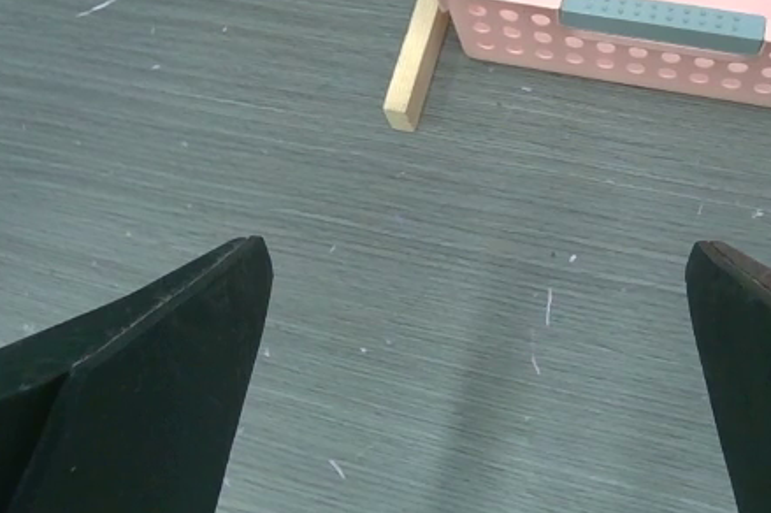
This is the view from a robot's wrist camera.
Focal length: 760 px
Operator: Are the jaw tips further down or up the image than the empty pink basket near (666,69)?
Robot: down
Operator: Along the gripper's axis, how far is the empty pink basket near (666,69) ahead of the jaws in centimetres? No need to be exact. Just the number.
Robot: 18
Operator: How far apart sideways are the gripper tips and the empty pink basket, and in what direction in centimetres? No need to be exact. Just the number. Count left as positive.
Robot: -9
